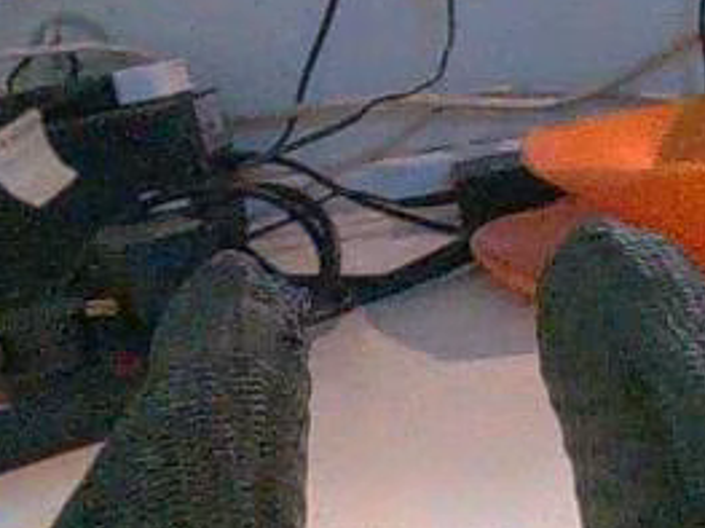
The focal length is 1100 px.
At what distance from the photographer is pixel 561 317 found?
98 mm

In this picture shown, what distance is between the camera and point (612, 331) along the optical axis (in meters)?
0.08

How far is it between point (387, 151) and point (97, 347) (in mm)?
283

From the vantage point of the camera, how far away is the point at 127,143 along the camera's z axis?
600 millimetres

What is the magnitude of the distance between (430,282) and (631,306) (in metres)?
0.45

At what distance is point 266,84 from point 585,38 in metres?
0.20

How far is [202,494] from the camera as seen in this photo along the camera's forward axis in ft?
0.22

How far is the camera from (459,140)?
0.66 meters

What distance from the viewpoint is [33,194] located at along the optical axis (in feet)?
1.86

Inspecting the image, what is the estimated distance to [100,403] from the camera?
0.42 metres

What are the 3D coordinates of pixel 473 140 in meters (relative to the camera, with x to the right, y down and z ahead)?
(0.073, -0.075, 0.658)

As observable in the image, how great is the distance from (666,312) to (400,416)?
1.033ft

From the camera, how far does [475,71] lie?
64.9 cm

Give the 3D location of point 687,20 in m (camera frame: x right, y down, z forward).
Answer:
(0.191, -0.139, 0.612)

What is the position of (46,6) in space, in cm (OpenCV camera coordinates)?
(-20.2, -17.0, 70.9)

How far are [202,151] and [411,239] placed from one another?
13.0 centimetres

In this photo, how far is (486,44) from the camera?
25.30 inches
